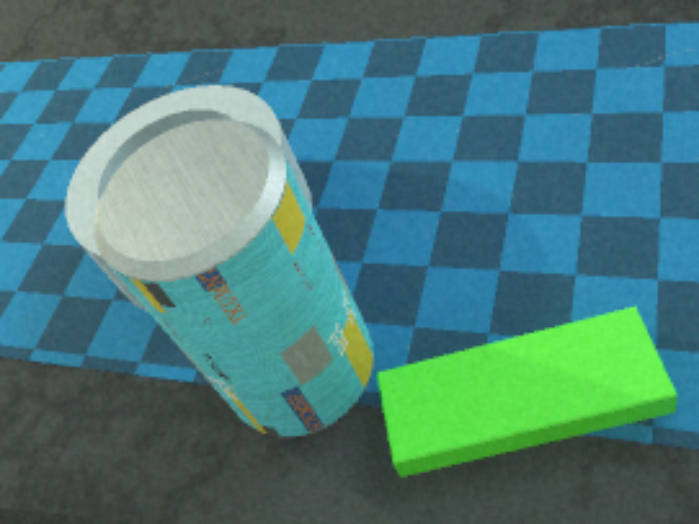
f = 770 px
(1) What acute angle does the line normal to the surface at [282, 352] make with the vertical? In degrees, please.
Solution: approx. 90 degrees
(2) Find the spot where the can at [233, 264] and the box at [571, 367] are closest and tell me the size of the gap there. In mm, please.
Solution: approx. 6 mm
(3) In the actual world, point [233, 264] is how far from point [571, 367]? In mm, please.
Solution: approx. 136 mm
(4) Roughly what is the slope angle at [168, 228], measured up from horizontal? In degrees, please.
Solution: approx. 0 degrees
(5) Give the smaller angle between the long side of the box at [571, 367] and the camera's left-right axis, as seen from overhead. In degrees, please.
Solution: approx. 8 degrees
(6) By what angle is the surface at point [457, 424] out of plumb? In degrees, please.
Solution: approx. 90 degrees
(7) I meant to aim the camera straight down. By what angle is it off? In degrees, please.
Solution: approx. 39 degrees
